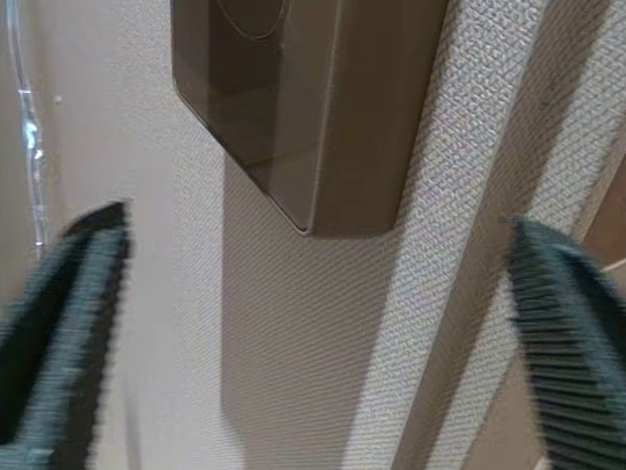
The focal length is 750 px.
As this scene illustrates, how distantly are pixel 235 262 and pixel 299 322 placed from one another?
0.137 ft

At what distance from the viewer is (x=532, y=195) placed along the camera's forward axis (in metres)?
0.149

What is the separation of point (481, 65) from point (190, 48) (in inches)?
3.23

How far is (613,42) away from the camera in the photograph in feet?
0.407

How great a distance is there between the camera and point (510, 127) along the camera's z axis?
0.448 ft

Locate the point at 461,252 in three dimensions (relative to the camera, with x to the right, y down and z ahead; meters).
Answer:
(0.030, 0.004, 0.158)

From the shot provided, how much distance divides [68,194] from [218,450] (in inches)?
8.13

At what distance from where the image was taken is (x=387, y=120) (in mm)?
151

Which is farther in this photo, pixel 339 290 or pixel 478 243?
pixel 339 290

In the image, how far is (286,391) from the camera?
0.882ft

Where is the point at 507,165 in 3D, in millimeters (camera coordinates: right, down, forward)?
(36, -13, 143)

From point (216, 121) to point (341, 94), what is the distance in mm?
54

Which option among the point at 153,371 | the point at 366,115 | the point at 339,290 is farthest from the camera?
the point at 153,371

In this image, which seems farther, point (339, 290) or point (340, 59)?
point (339, 290)

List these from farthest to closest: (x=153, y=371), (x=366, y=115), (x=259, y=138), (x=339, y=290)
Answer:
(x=153, y=371)
(x=339, y=290)
(x=259, y=138)
(x=366, y=115)

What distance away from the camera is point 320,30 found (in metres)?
0.139

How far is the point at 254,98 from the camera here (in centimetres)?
16.7

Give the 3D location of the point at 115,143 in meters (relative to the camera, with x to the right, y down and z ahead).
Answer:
(-0.096, -0.044, 0.357)

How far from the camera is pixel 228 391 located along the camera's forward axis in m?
0.327

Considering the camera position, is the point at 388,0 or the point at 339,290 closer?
the point at 388,0

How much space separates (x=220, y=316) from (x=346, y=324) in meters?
0.102

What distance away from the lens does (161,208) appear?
1.073ft
